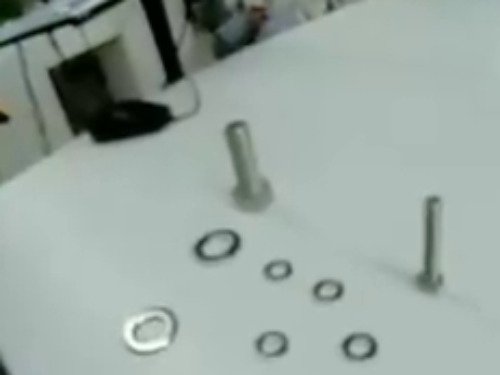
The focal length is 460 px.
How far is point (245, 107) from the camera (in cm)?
53.3
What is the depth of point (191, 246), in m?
0.342
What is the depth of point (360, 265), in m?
0.282
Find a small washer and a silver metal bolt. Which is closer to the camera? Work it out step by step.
Small washer: pixel (358, 347), depth ≈ 23.3 cm
Silver metal bolt: pixel (252, 191), depth ≈ 35.4 cm
Depths: 23.3 < 35.4
Closer to the camera: small washer
